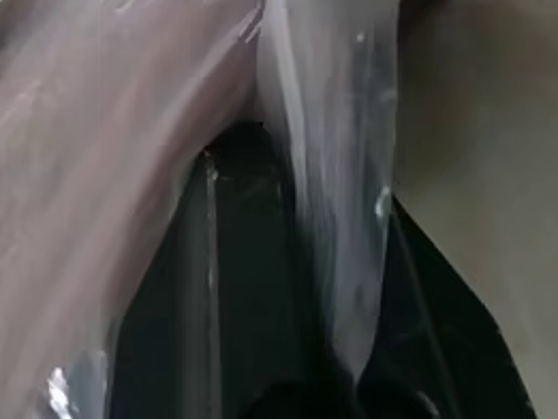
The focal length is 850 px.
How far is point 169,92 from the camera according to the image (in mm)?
93

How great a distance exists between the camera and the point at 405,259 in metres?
0.071

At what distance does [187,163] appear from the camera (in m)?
0.087

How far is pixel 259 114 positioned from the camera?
85 millimetres

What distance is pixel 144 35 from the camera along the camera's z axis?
10.0cm
